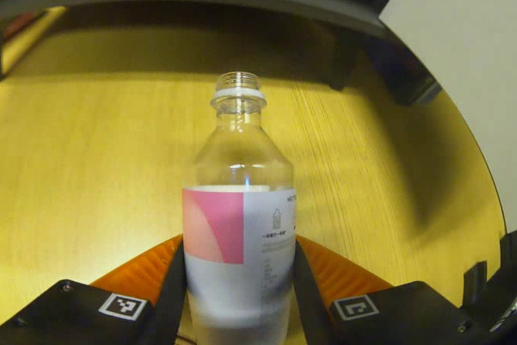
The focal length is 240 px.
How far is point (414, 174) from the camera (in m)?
0.228
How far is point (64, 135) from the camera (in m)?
0.175
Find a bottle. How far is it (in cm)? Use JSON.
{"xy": [236, 194], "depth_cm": 10.7}
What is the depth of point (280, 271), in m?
0.106
